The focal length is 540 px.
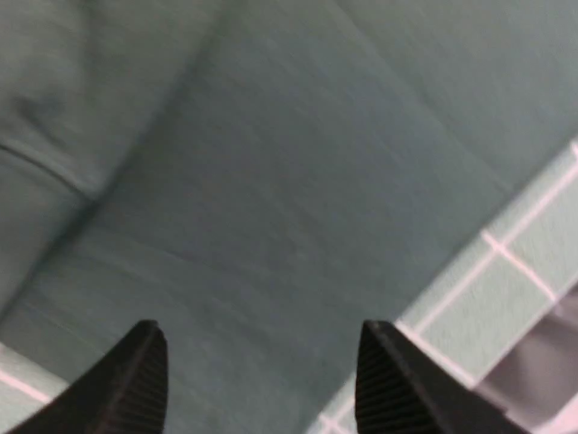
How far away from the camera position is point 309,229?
7.45 inches

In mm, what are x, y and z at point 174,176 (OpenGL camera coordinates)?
(-37, 13, -172)

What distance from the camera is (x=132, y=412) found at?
0.287 ft

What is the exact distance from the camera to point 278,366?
0.20 meters

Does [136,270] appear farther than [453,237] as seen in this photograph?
No

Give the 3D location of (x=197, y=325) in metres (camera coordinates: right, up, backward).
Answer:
(-0.031, -0.037, -0.184)

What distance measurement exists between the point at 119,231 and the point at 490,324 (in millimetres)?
147

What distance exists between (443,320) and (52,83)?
16.1cm

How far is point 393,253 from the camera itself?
200 millimetres

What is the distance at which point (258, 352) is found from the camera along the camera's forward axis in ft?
0.63

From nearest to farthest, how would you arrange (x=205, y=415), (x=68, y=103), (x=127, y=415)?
1. (x=127, y=415)
2. (x=68, y=103)
3. (x=205, y=415)

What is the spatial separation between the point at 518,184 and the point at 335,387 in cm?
10.2

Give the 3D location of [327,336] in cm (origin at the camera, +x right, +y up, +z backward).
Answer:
(1.4, -4.4, -19.9)

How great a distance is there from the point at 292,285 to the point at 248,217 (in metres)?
0.03

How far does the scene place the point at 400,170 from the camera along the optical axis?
19.5cm

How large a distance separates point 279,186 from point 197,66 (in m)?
0.05

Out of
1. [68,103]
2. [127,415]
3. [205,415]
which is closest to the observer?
[127,415]

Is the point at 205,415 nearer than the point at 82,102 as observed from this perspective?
No

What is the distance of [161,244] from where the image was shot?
17.5 centimetres

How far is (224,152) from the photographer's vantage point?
17.6 cm

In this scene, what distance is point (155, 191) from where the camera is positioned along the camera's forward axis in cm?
17.2

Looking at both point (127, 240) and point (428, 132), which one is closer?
point (127, 240)
